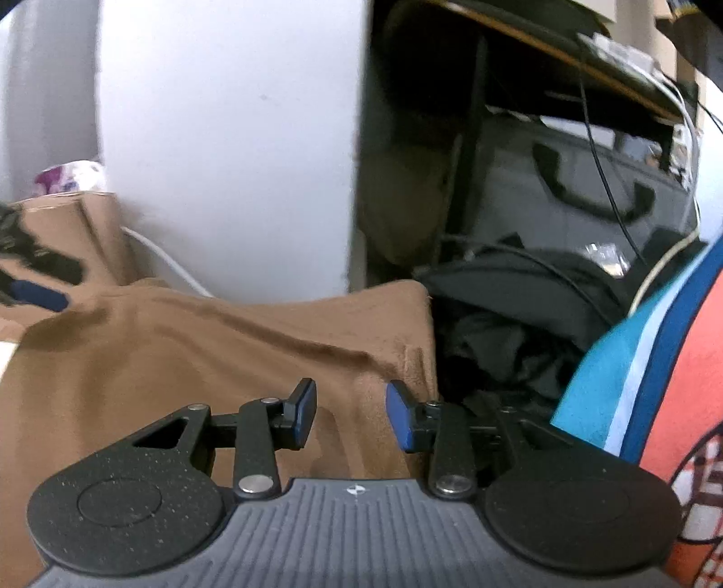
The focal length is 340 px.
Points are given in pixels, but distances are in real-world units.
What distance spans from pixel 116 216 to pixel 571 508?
0.330 metres

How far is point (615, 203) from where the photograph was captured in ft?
0.982

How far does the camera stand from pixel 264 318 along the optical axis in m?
0.186

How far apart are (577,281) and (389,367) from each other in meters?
0.114

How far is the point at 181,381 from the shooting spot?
151mm

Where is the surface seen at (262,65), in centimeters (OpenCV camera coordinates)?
(-6.9, -17.0, 18.2)

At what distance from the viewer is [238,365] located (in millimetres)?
164

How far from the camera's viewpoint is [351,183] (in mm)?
231

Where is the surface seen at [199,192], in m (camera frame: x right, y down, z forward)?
(-0.128, -0.093, 0.235)

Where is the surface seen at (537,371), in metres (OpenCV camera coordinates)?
(0.095, 0.033, 0.163)

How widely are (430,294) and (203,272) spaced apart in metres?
0.193

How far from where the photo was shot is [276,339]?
17.5 centimetres

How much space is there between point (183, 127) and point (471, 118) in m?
0.269

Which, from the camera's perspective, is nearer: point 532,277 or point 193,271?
point 532,277

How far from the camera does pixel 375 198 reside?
0.515m

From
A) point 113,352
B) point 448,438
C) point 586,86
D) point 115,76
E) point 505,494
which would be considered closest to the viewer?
point 505,494

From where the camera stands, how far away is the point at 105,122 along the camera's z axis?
19.8 centimetres

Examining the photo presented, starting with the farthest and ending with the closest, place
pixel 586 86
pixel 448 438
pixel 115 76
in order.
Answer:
pixel 586 86 > pixel 115 76 > pixel 448 438

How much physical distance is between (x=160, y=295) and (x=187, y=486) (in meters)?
0.172

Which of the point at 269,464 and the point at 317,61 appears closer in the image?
the point at 269,464

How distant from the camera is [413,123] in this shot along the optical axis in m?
0.519

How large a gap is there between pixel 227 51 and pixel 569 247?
39.0 cm
